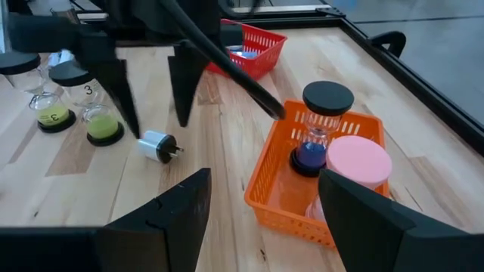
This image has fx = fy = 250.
If the robot finishes with the black-capped hourglass and moves on to the small white plug block at column 157, row 146, is its sideways motion in the image to the left or right?
1. right
2. left

2

Asked to hand over the right-hand one of the two as seen in the picture, which would you give, the pink-capped cylinder at column 357, row 162 or the small white plug block at column 157, row 146?
1. the pink-capped cylinder
2. the small white plug block

1

Towing the small white plug block at column 157, row 146 and the pink-capped cylinder at column 357, row 162 away from the lens together, is the pink-capped cylinder at column 357, row 162 the trailing one?
1. no
2. yes

2

To set a cup down as far from the pink-capped cylinder at column 357, row 162 as possible, which side of the image should it go on, left or right?
1. right
2. left

2

Would turning the camera left swing it away from or toward the black-capped hourglass?
1. away from
2. toward

1

